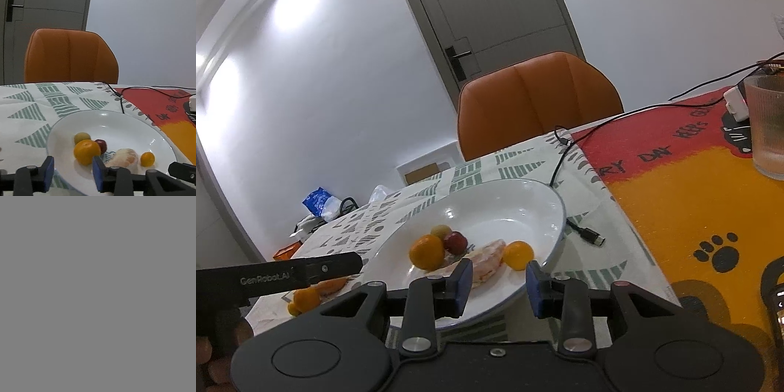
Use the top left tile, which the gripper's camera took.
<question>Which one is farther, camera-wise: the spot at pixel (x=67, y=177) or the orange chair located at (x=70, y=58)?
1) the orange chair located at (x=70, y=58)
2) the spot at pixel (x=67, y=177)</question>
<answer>1)</answer>
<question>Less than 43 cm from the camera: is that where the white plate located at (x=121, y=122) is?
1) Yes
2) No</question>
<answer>1)</answer>
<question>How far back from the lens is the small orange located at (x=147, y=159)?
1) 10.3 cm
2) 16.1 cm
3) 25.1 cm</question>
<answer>3)</answer>
